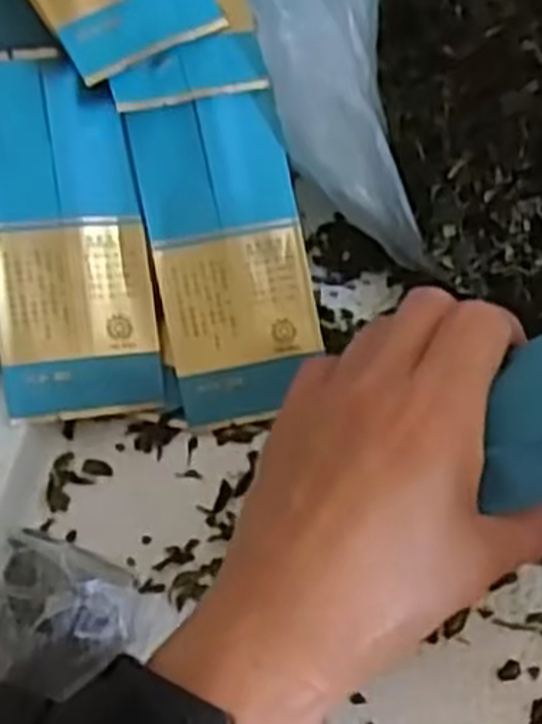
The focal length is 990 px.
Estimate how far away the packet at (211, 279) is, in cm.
36.6
